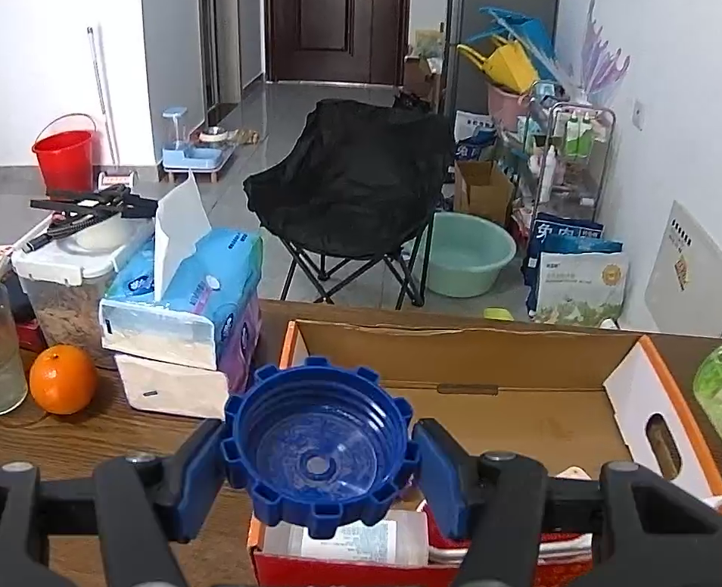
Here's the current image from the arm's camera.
Q: Estimate how far the spot at pixel (9, 216) lies from the spot at pixel (434, 357) in the physical scene. Tell me briefly.
A: It's about 257 cm.
Q: Please tell me the depth of the spot at pixel (274, 466) as seen from the camera. Tell me briefly.
A: The depth is 14 cm.
Q: how far apart the spot at pixel (274, 466) and the spot at pixel (198, 167)
Tell me briefly.
A: Approximately 273 cm.
Q: Distance of the spot at pixel (186, 558) relative to the spot at pixel (636, 298)? Tell me briefly.
A: roughly 160 cm
Q: Along the viewing direction, how far away is the spot at pixel (434, 357)? Tell me briefly.
A: 50 cm or so.
